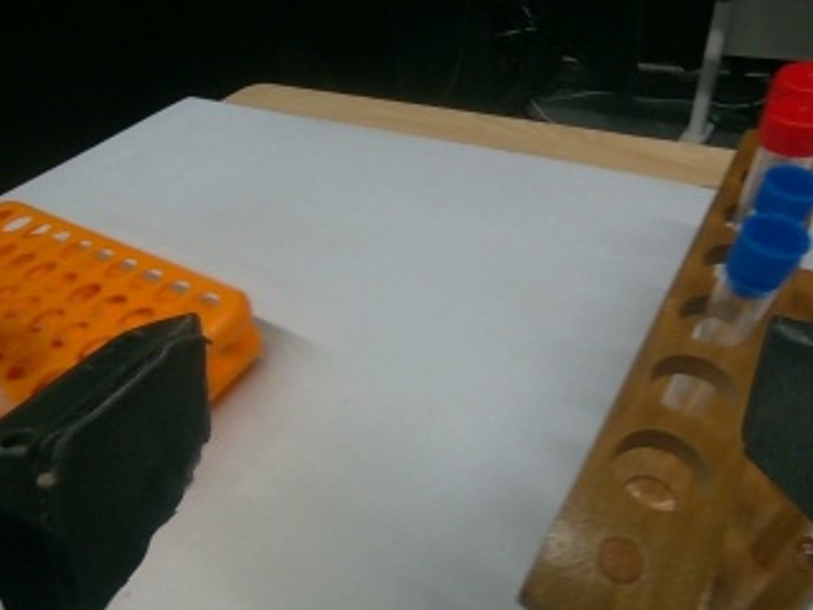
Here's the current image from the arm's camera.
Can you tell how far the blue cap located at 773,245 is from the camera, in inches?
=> 5.6 inches.
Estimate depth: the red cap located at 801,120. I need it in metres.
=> 0.167 metres.
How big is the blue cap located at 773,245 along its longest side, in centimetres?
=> 2.2 centimetres.
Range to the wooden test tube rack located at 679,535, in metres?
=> 0.125 metres.
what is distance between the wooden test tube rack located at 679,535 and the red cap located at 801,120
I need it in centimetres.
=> 13.0 centimetres.
